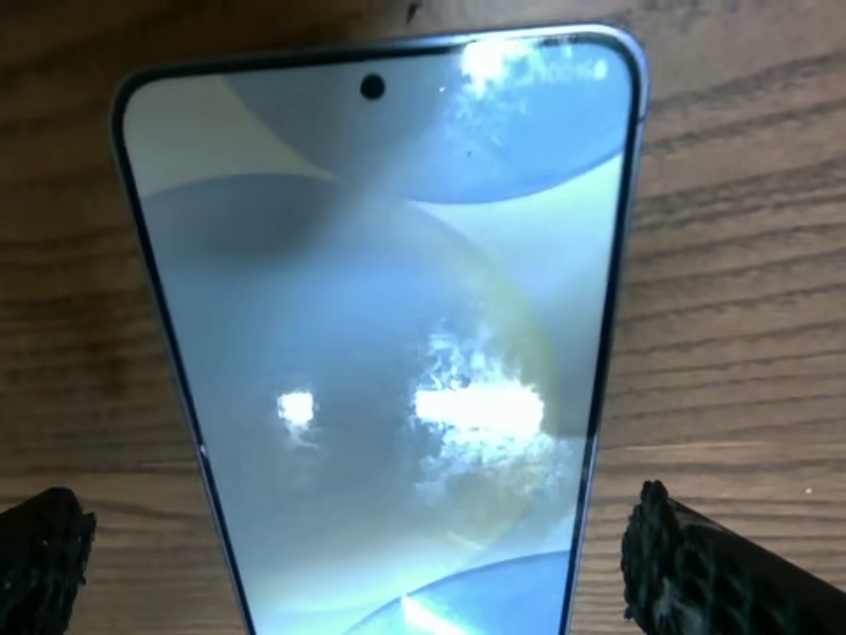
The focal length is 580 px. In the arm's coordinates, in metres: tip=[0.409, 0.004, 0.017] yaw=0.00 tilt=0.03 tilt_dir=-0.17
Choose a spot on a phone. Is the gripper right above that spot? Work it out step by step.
Phone: at (381, 318)
Spot straight below the gripper: (357, 464)
Error right in the picture ≈ 0.004 m
Error up in the picture ≈ 0.032 m
Picture right, in the arm's axes = (cos(yaw), sin(yaw)) = (cos(0.00), sin(0.00)) = (1.000, 0.000)
Picture up, in the arm's axes = (-sin(yaw), cos(yaw)) = (0.000, 1.000)
Move = error right × picture right + error up × picture up = 0.004 × (1.000, 0.000) + 0.032 × (0.000, 1.000) = (0.004, 0.032) m
Goal = tip + move = (0.409, 0.004) + (0.004, 0.032) = (0.413, 0.036) m
Length of the move = √(0.004² + 0.032²) = 0.032 m
Lined up (within 0.02 m)? 0.032 ≥ 0.02, so no
